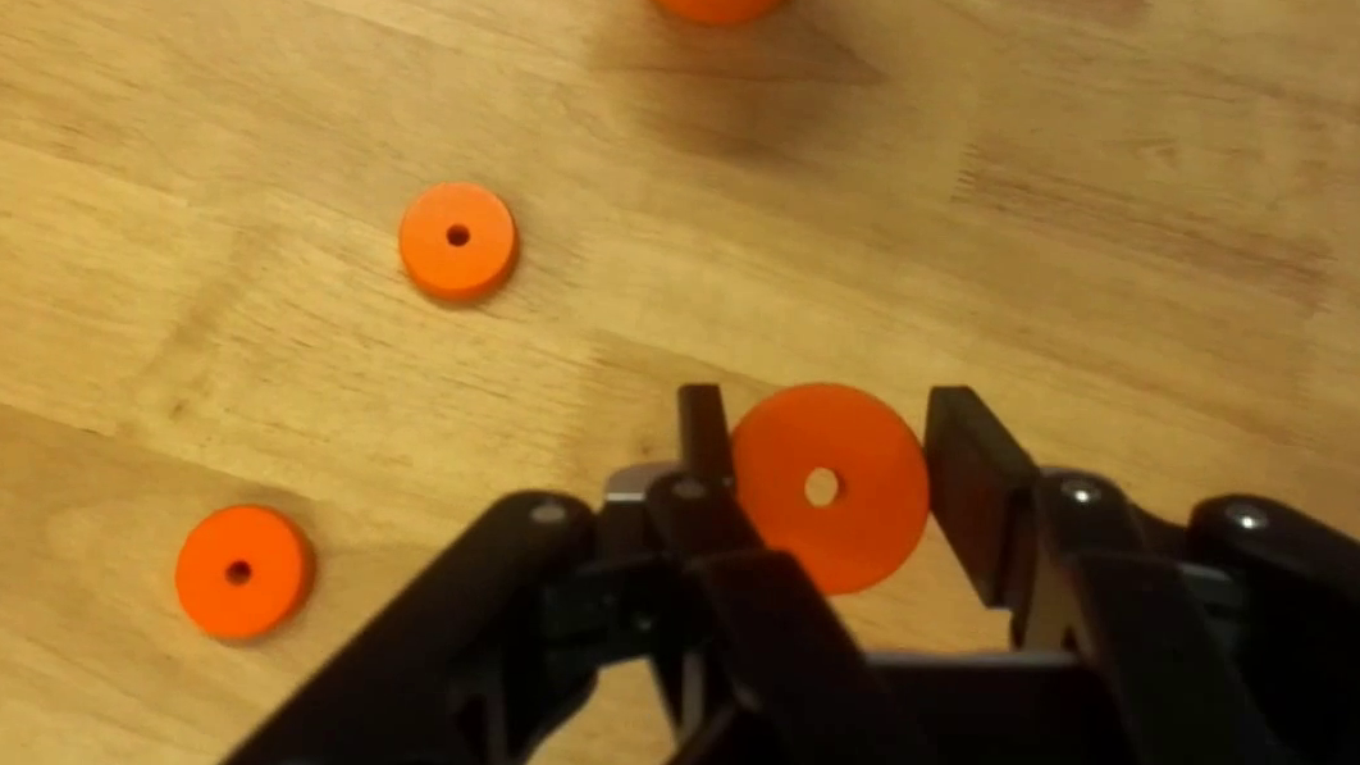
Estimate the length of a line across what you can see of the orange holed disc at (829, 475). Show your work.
Physical size ≈ 3.6 cm
Endpoints: (758, 404), (909, 555)
Size in the image = √((909 − 758)² + (555 − 404)²) = 214 px
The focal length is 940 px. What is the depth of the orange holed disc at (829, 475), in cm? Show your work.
Distance = focal length × physical size ÷ size in the image = 940 × 3.6 ÷ 214 = 15.8 cm
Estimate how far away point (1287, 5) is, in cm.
34.2
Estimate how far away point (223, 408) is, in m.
0.285
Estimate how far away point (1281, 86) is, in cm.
33.6
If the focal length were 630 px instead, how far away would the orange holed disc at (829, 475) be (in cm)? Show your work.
Distance = focal length × physical size ÷ size in the image = 630 × 3.6 ÷ 214 = 10.6 cm
